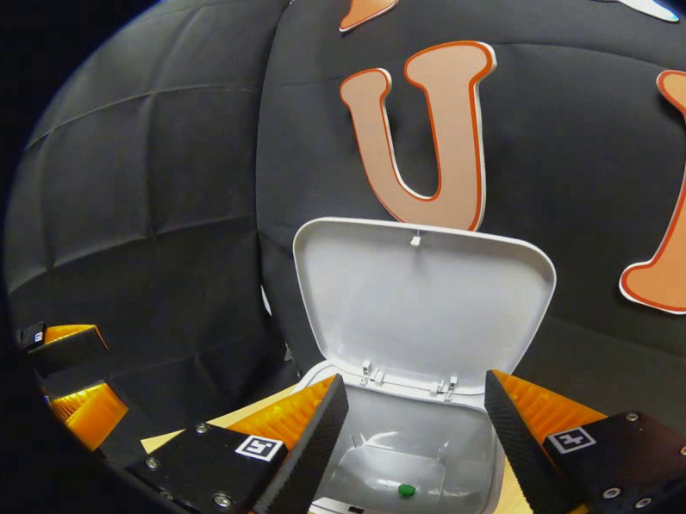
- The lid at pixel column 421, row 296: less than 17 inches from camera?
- Yes.
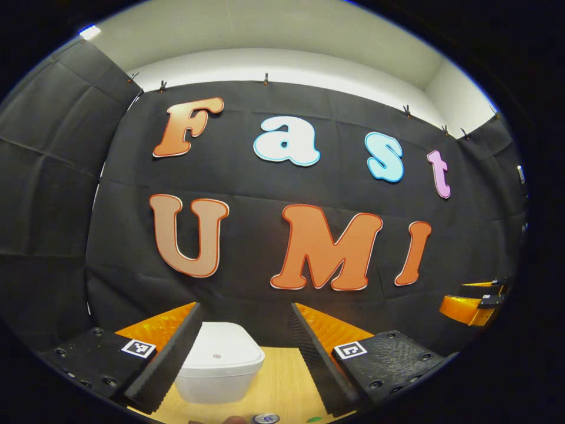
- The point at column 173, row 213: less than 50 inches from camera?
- Yes.
